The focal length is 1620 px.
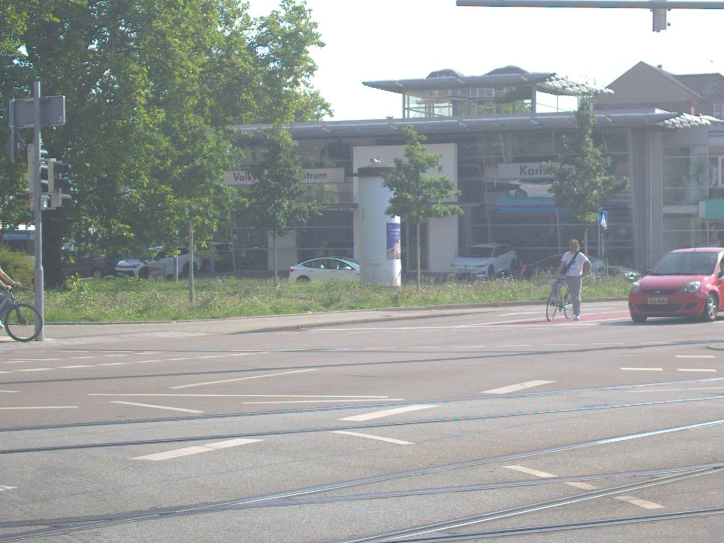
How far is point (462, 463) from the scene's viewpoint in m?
11.1

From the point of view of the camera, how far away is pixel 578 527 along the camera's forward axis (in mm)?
8572

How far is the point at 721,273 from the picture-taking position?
103 ft

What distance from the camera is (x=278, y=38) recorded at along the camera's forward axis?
5577cm

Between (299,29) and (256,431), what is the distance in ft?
144

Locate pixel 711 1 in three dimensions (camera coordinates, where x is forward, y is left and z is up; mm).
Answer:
(28047, -6073, 4662)

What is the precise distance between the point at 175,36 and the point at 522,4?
82.9 feet

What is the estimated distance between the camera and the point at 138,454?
11548 mm

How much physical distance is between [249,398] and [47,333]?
13.7 m

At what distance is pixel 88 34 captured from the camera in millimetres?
49634

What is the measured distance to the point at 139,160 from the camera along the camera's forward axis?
49948 millimetres

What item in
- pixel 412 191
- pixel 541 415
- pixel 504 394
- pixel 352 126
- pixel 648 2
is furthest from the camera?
pixel 352 126

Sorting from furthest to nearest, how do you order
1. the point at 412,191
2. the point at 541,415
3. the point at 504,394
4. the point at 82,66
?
the point at 82,66 → the point at 412,191 → the point at 504,394 → the point at 541,415

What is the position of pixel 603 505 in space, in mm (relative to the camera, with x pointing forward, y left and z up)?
(9276, -1386, -1330)

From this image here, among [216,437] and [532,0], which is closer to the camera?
[216,437]

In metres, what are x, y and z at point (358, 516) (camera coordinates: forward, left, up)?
(8.93, 0.02, -1.34)

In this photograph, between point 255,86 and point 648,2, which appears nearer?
point 648,2

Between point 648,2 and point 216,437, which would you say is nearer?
point 216,437

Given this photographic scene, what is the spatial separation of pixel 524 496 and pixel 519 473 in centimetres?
95

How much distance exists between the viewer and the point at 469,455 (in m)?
11.5

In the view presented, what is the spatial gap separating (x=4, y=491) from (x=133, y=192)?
48.7 meters

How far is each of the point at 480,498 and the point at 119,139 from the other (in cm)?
4176

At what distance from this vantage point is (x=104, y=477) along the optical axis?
10301 mm
